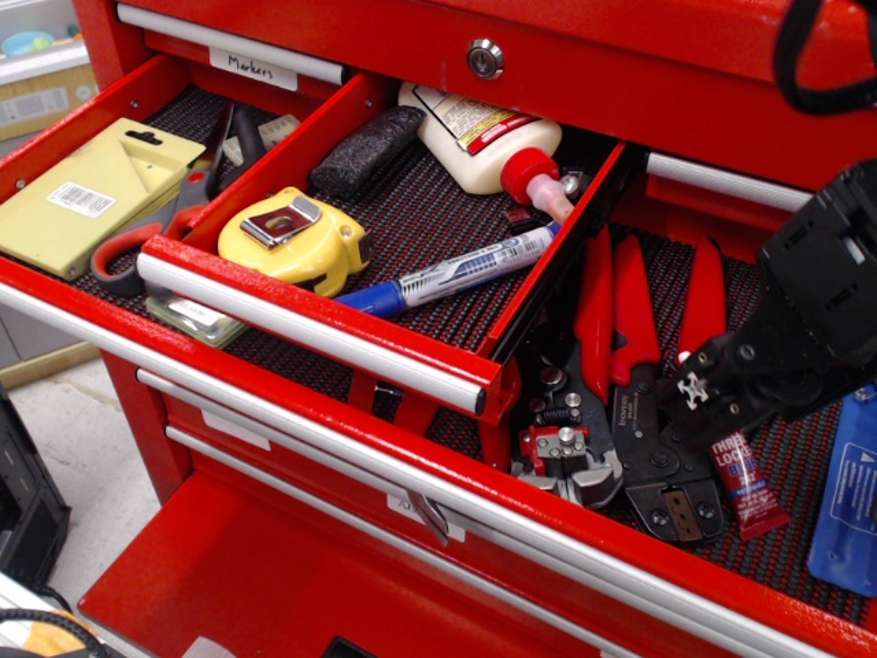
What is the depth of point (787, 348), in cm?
26.4
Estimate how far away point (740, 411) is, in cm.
27.0
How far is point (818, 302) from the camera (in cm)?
26.8
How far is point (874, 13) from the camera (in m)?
0.13
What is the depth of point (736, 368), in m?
0.26
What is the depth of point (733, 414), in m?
0.27
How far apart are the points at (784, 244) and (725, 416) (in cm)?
6.0
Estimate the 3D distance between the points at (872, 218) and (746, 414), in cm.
7.1
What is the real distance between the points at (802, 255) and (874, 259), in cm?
2.6
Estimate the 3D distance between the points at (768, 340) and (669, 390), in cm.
4.8
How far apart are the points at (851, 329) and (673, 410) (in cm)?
7.4
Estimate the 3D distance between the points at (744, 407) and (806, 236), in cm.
5.8
